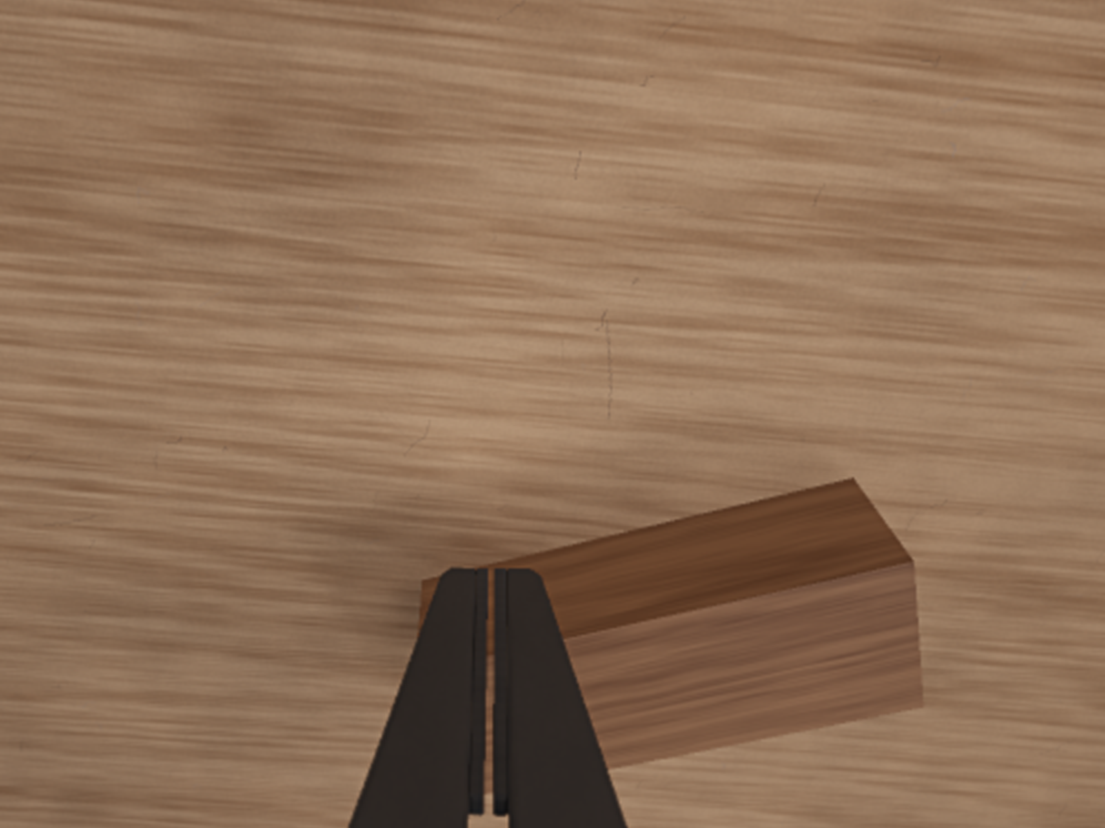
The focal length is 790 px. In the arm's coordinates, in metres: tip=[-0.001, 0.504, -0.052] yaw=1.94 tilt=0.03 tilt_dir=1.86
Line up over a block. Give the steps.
Block: at (731, 624)
Spot straight below the gripper: (487, 423)
Error right in the picture ≈ 0.051 m
Error up in the picture ≈ -0.032 m
Picture right, in the arm's axes = (cos(yaw), sin(yaw)) = (cos(1.94), sin(1.94)) = (-0.361, 0.933)
Picture up, in the arm's axes = (-sin(yaw), cos(yaw)) = (-0.933, -0.361)
Move = error right · picture right + error up · picture up = 0.051 · (-0.361, 0.933) + (-0.032) · (-0.933, -0.361) = (0.011, 0.059) m
Target = tip + move = (-0.001, 0.504) + (0.011, 0.059) = (0.010, 0.563) m
Distance to move = √(0.011² + 0.059²) = 0.060 m
Lined up before moving (within 0.02 m)? 0.060 ≥ 0.02, so no
